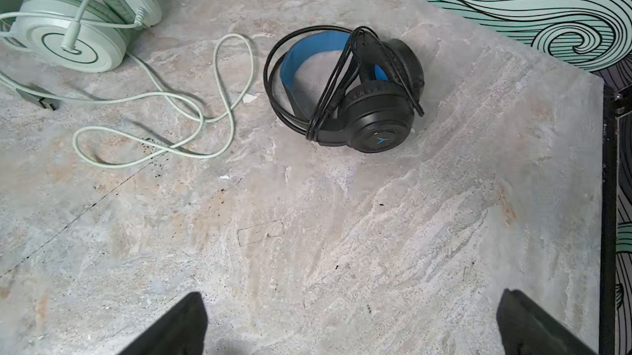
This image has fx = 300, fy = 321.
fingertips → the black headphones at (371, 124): 11 inches
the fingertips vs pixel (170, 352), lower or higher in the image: higher
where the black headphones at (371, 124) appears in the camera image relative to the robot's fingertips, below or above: above
